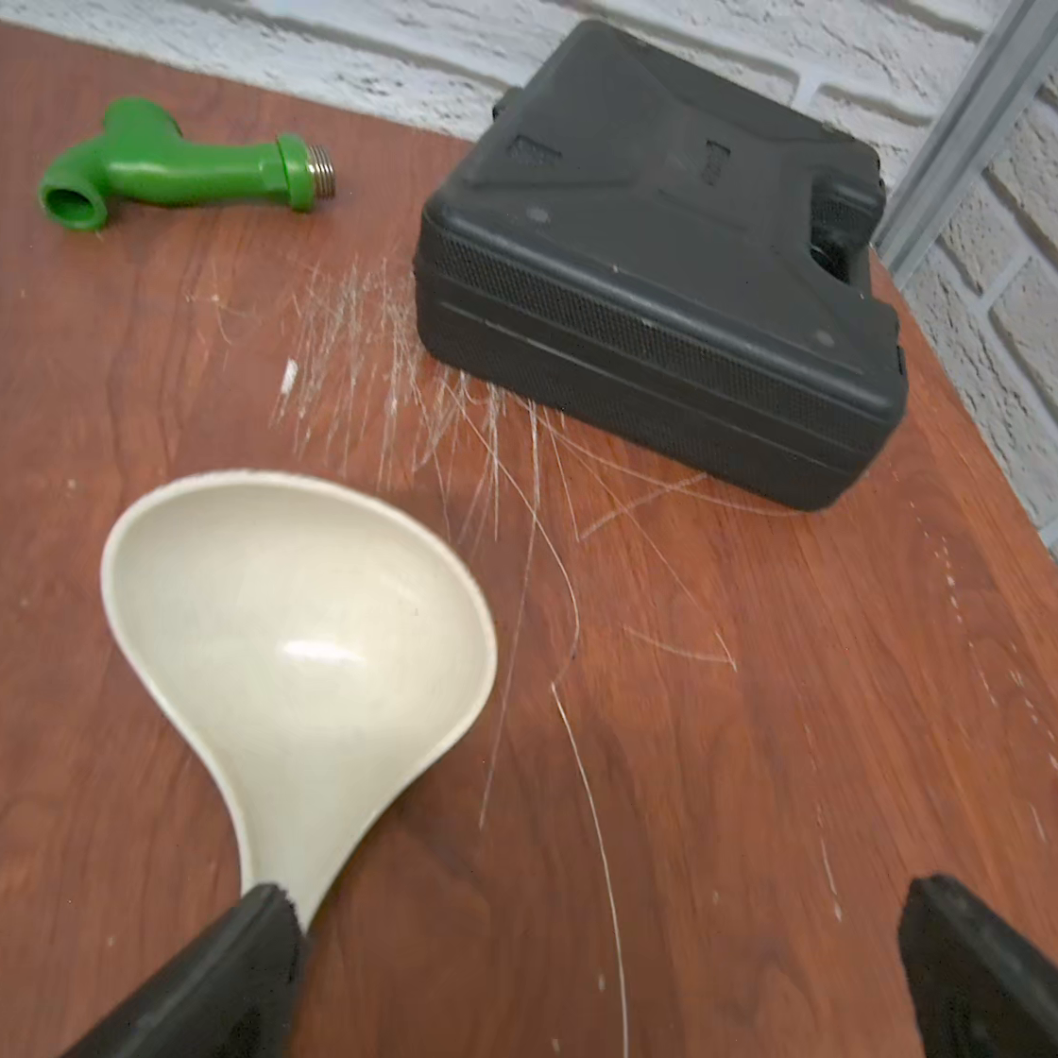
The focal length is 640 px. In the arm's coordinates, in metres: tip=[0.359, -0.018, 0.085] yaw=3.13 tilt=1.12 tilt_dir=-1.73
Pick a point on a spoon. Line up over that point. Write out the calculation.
Spoon: pixel (300, 620)
Spot straight below the gripper: (521, 972)
Error right in the picture ~ -0.068 m
Error up in the picture ~ 0.070 m
Picture right, in the arm's axes = (cos(yaw), sin(yaw)) = (cos(3.13), sin(3.13)) = (-1.000, 0.012)
Picture up, in the arm's axes = (-sin(yaw), cos(yaw)) = (-0.012, -1.000)
Move = error right * picture right + error up * picture up = -0.068 * (-1.000, 0.012) + 0.070 * (-0.012, -1.000) = (0.067, -0.071) m
Target = tip + move = (0.359, -0.018) + (0.067, -0.071) = (0.426, -0.089) m
Length of the move = sqrt(0.067**2 + (-0.071)**2) = 0.098 m
Lined up before moving (within 0.02 m)? 0.098 >= 0.02, so no
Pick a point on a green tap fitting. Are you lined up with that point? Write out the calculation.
Green tap fitting: pixel (137, 162)
Spot straight below the gripper: (521, 972)
Error right in the picture ~ -0.176 m
Error up in the picture ~ 0.244 m
Picture right, in the arm's axes = (cos(yaw), sin(yaw)) = (cos(3.13), sin(3.13)) = (-1.000, 0.012)
Picture up, in the arm's axes = (-sin(yaw), cos(yaw)) = (-0.012, -1.000)
Move = error right * picture right + error up * picture up = -0.176 * (-1.000, 0.012) + 0.244 * (-0.012, -1.000) = (0.173, -0.246) m
Target = tip + move = (0.359, -0.018) + (0.173, -0.246) = (0.532, -0.264) m
Length of the move = sqrt(0.173**2 + (-0.246)**2) = 0.301 m
Lined up (within 0.02 m)? 0.301 >= 0.02, so no
